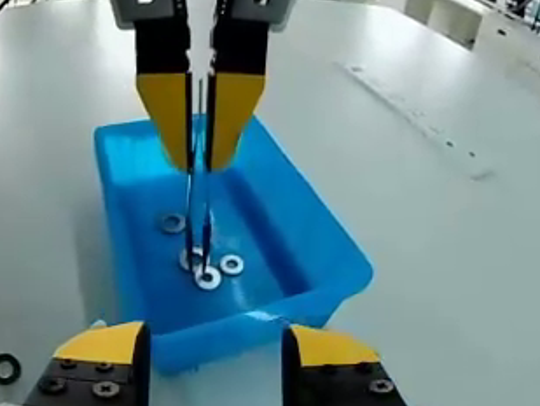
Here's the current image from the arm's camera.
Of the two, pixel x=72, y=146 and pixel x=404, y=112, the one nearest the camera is pixel x=72, y=146.
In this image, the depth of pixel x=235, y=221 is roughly 264 mm.
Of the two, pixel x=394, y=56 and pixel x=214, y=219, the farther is pixel x=394, y=56.
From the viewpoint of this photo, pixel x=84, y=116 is 328 mm away.
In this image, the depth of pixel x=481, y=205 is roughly 343 mm.
